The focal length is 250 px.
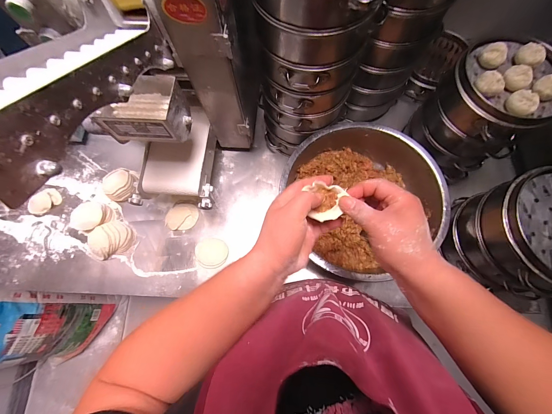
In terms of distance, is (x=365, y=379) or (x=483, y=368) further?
(x=483, y=368)

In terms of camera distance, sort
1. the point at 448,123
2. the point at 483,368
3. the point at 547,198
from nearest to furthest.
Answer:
the point at 483,368
the point at 547,198
the point at 448,123

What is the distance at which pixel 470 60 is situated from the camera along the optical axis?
483 mm

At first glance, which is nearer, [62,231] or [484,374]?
[484,374]

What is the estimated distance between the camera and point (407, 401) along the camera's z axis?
196 mm

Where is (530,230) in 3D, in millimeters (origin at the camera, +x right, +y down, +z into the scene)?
(398, 37, 397)

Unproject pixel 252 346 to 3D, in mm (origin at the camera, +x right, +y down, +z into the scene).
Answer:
(-24, 144, 263)

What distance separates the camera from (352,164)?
2.024ft

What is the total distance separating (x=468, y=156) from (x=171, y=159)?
26.51 inches

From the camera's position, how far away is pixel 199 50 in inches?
16.45

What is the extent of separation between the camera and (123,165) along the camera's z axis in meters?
0.712

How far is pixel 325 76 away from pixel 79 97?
1.141 ft

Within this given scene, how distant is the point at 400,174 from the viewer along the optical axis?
0.636 meters

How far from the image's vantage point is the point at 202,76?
0.459 metres

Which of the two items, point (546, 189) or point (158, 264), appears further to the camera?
point (158, 264)

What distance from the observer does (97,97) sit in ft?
0.908

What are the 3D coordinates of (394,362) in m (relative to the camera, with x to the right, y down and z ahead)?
(0.109, 0.144, 0.235)

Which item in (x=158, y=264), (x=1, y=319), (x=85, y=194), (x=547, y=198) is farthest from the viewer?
(x=1, y=319)

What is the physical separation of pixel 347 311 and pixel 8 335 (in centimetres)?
125.7

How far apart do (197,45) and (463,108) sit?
0.499 meters

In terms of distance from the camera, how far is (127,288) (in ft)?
2.044

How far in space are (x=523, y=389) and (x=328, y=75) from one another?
1.496 ft

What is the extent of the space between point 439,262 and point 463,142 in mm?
422
